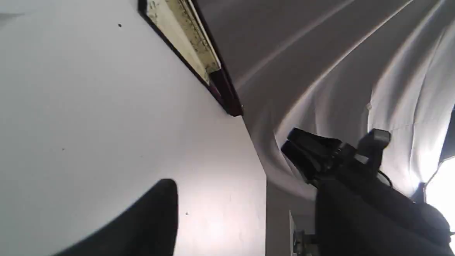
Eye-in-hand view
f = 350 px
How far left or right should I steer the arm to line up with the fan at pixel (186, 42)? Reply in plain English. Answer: The sideways correction needed to align the end effector with the fan at pixel (186, 42) is 7.8 centimetres left.
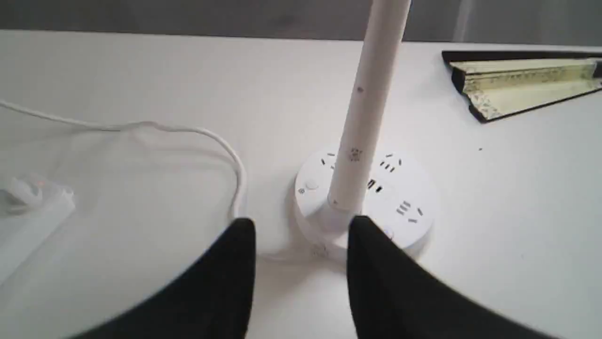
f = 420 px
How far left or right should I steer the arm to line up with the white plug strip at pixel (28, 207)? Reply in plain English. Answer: The sideways correction needed to align the end effector with the white plug strip at pixel (28, 207) is 25.5 centimetres left.
